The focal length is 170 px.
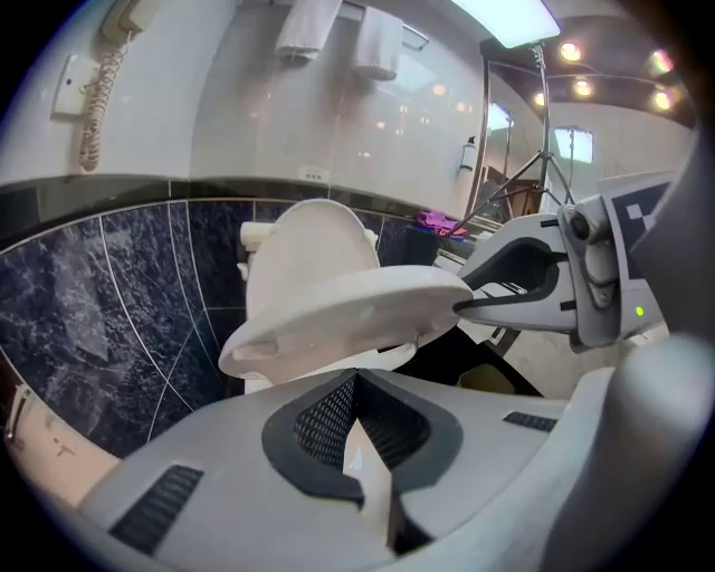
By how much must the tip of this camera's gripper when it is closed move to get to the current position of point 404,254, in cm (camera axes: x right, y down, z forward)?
(21.9, -18.6, 60.8)

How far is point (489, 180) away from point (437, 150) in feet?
1.323

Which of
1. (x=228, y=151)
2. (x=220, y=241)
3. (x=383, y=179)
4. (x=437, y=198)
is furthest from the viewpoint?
(x=437, y=198)

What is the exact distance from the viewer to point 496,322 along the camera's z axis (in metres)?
0.109

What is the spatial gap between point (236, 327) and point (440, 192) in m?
1.075

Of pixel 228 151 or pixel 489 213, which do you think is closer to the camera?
pixel 228 151

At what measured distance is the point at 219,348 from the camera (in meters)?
0.644

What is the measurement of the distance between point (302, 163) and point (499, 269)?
0.571 m

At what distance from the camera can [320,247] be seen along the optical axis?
0.399 m

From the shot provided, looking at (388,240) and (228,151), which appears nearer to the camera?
(228,151)

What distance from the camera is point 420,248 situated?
62.5cm

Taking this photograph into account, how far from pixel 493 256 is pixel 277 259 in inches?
15.08

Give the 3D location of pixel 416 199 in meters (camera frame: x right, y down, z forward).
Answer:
(0.260, -0.351, 0.631)

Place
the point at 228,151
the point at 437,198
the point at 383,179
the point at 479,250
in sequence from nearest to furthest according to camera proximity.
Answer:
the point at 479,250 → the point at 228,151 → the point at 383,179 → the point at 437,198

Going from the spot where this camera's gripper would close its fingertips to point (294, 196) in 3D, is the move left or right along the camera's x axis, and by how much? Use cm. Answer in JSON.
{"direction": "left", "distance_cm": 19.6}

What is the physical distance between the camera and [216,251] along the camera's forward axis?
47.9 cm

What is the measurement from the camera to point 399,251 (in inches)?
28.44

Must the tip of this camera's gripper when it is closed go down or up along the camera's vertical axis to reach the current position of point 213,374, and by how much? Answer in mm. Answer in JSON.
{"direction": "down", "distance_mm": 330}

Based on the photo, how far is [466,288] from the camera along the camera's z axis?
116 mm

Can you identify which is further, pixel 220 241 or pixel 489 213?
pixel 489 213

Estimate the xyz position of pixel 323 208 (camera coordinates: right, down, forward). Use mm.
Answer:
(-70, -179, 375)

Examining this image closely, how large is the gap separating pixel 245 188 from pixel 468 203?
975mm

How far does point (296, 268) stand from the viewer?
38.9cm

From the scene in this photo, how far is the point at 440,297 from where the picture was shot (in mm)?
122

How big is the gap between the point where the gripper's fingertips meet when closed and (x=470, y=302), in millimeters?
103

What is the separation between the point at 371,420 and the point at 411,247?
677 millimetres

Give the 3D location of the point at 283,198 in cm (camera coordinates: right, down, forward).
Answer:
(-22.3, -27.4, 48.2)
